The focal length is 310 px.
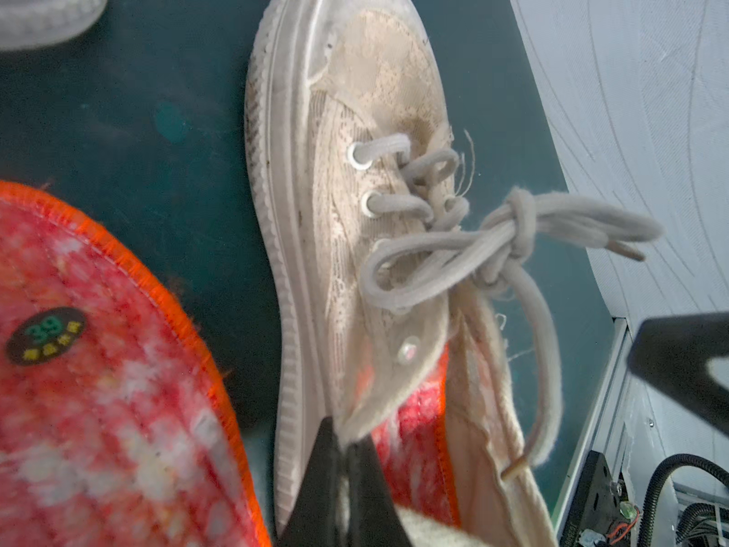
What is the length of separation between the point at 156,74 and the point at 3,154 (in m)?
0.053

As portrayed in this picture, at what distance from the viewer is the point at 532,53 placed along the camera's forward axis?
1.226 feet

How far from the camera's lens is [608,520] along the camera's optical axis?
31.6 centimetres

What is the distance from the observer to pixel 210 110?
119 mm

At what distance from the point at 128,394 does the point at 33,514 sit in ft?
0.101

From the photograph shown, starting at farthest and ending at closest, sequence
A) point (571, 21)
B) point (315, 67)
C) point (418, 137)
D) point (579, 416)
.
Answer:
point (571, 21) > point (579, 416) > point (418, 137) > point (315, 67)

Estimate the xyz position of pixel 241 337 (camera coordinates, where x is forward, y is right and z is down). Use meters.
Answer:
(0.120, -0.050, 0.024)

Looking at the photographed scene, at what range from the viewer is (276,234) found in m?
0.116

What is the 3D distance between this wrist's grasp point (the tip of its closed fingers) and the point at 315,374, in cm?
2.3

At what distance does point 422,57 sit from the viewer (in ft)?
0.461

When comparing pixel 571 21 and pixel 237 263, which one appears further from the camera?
pixel 571 21

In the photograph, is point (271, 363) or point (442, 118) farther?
point (442, 118)

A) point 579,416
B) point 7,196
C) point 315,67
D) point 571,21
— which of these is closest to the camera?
point 7,196

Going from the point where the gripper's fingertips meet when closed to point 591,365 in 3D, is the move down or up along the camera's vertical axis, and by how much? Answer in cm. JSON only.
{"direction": "down", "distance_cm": 4.6}

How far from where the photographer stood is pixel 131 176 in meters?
0.100

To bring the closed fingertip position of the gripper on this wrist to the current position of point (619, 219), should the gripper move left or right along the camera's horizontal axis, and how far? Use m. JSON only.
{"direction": "right", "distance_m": 0.082}

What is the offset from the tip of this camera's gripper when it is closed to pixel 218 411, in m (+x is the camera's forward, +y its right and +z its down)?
(0.008, -0.045, -0.004)

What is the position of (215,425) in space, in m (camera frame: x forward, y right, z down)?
(0.102, -0.051, 0.049)

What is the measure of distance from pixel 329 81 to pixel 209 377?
11.2cm

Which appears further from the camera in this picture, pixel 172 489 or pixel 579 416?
pixel 579 416

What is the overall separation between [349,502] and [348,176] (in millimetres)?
96

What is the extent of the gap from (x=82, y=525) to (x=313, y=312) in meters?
0.083

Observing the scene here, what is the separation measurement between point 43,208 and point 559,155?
0.491 meters

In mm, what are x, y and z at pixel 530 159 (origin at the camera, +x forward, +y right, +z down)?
(317, 164, -107)

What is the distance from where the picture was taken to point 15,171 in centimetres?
8.1

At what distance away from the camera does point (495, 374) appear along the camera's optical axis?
11.1 cm

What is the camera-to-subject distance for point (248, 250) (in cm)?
12.5
